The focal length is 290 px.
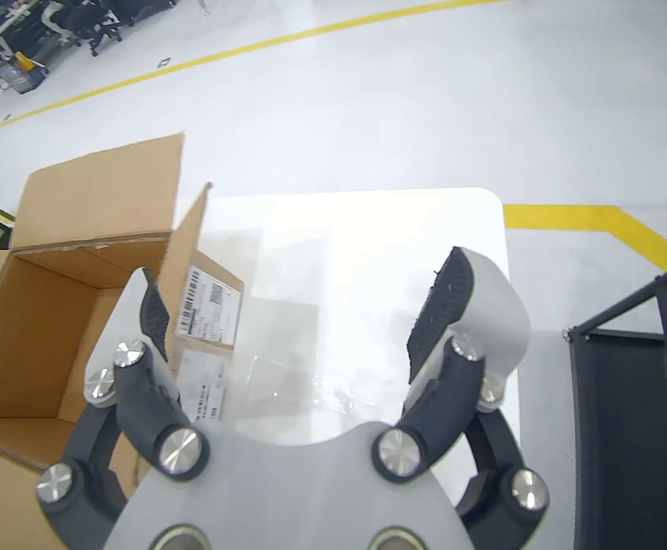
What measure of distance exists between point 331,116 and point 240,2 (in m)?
2.00

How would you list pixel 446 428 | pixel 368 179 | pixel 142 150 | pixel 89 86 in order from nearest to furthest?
pixel 446 428
pixel 142 150
pixel 368 179
pixel 89 86

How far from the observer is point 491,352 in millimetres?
85

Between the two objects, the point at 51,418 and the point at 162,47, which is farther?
the point at 162,47

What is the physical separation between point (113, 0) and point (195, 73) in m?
2.05

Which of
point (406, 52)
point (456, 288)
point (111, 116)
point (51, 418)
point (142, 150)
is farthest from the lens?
point (111, 116)

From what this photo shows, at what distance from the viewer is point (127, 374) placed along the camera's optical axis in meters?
0.07

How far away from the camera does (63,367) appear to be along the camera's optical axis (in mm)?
414

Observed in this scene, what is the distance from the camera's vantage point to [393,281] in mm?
383

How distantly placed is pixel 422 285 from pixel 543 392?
2.223ft

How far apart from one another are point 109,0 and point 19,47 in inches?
57.05

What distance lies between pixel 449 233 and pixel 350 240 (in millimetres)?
132

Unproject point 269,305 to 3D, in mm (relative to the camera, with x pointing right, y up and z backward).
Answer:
(-95, -43, -410)

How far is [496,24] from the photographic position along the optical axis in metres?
1.47

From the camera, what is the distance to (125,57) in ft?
7.81

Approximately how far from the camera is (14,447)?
0.26 metres

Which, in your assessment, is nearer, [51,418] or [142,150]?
[142,150]

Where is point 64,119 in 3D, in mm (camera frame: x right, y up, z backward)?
(-2459, 1415, -2191)

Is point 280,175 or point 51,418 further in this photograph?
point 280,175

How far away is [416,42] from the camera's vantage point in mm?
1535

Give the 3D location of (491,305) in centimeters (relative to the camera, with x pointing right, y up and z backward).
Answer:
(4.4, -0.9, -8.6)

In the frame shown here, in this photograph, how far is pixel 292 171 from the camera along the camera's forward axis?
134.4cm

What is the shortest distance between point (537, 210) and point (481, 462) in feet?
3.73
